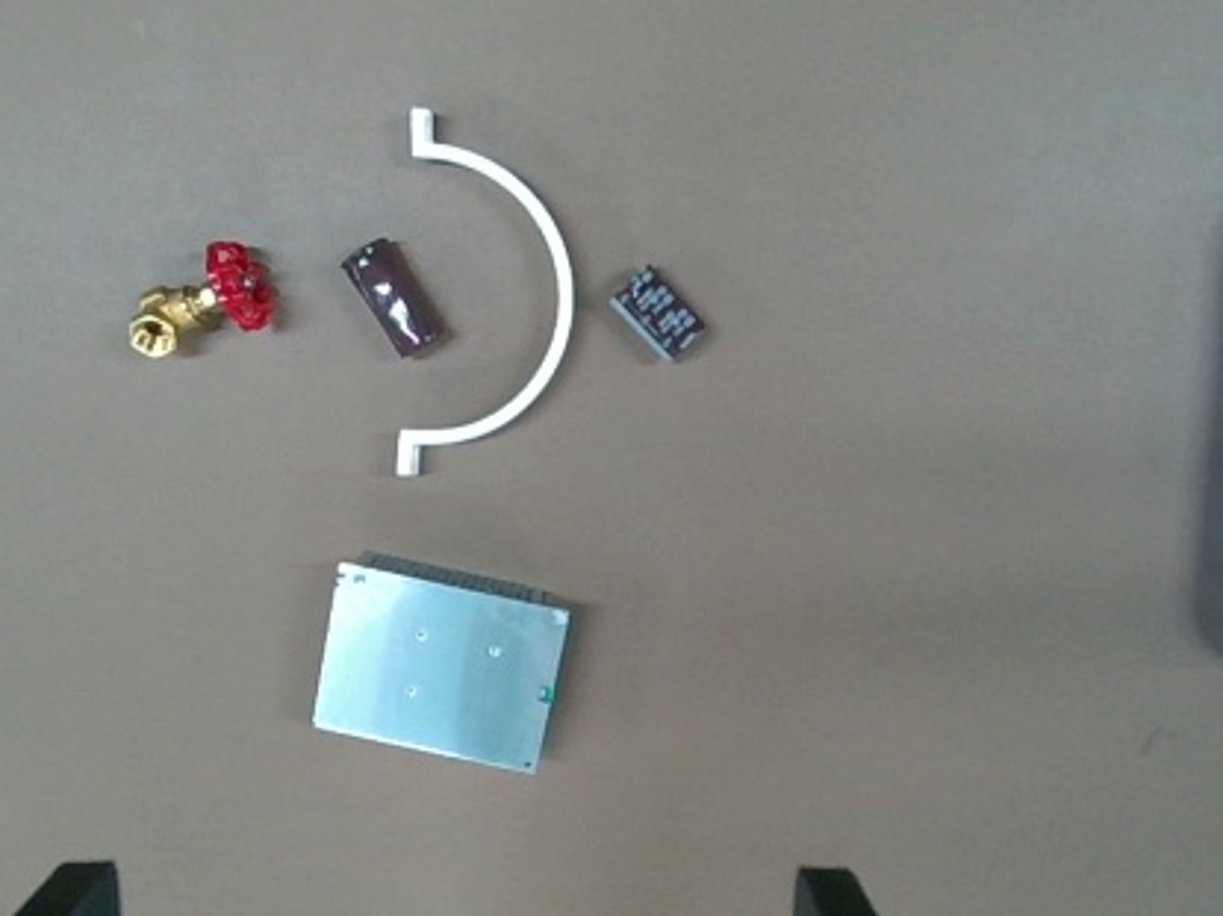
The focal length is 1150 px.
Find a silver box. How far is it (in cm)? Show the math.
Location: (443, 661)
Opposite edges: (329, 636), (556, 686)
Span in pixels = sqrt((556 - 329)**2 + (686 - 636)**2) = 232 px
Physical span ~ 13.0 cm
Depth = focal length * physical span / span in pixels = 1150 * 13.0 / 232 = 64.4 cm
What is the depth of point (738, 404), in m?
0.64
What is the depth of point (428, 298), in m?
0.64
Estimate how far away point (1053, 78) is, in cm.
60.2
